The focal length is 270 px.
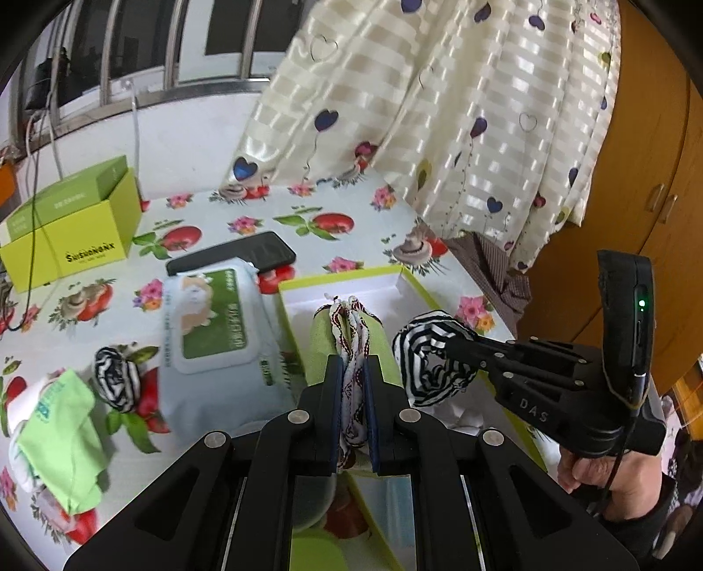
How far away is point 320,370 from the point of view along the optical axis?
130mm

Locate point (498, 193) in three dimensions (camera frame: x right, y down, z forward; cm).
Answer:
(40.7, -27.7, 62.3)

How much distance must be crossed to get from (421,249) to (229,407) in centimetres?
32.2

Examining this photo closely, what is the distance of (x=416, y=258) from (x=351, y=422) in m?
0.308

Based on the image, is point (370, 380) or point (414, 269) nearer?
point (370, 380)

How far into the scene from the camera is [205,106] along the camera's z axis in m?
0.332

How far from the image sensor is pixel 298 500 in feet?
0.365

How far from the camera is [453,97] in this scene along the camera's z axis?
0.408m

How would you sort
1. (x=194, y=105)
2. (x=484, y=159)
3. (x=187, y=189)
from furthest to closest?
(x=484, y=159) → (x=187, y=189) → (x=194, y=105)

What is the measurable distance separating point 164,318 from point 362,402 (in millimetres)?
164

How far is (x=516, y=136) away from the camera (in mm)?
491

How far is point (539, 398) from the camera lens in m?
0.108

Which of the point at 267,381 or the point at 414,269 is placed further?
the point at 414,269

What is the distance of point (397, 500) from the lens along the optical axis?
14.2 centimetres

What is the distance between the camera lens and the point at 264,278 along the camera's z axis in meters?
0.313

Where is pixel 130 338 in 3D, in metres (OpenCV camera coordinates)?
(-0.229, 0.046, 0.211)

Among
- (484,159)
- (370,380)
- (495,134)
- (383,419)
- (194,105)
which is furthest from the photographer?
(484,159)

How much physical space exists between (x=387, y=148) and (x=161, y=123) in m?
0.437

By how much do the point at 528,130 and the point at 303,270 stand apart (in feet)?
2.082

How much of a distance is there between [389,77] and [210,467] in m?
0.516

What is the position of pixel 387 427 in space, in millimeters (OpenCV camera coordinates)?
(12, 41, 76)

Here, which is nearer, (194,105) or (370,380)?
(370,380)

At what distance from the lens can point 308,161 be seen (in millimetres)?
458
